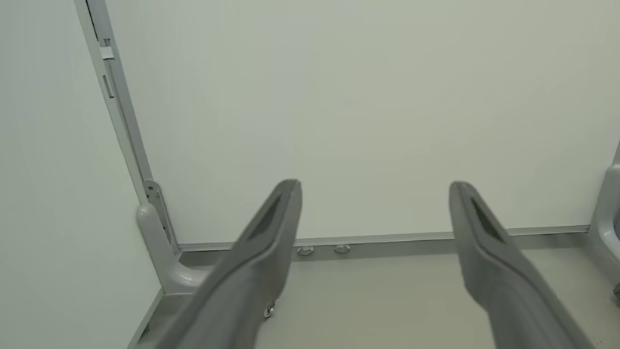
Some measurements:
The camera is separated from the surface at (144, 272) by 64.5 centimeters.
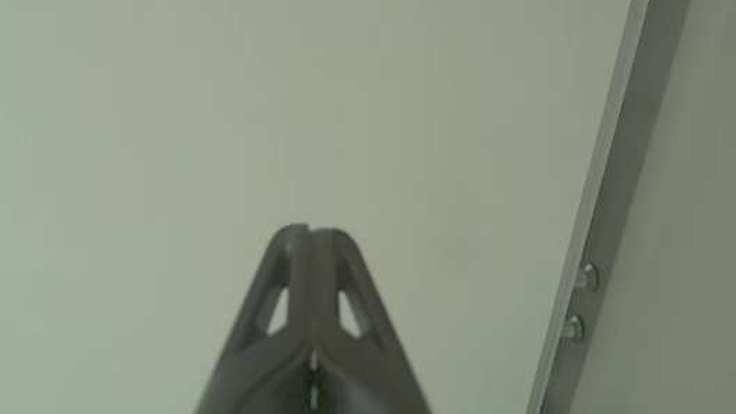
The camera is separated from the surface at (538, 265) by 86.7 centimeters.
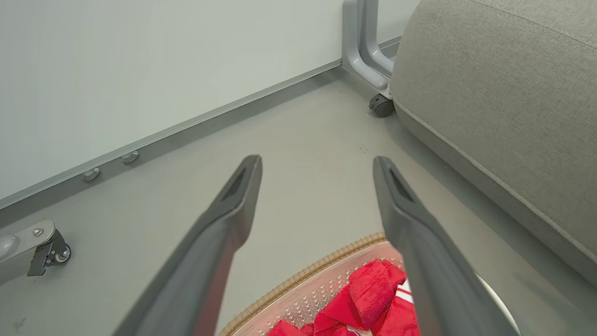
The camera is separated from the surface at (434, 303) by 6.4 centimeters.
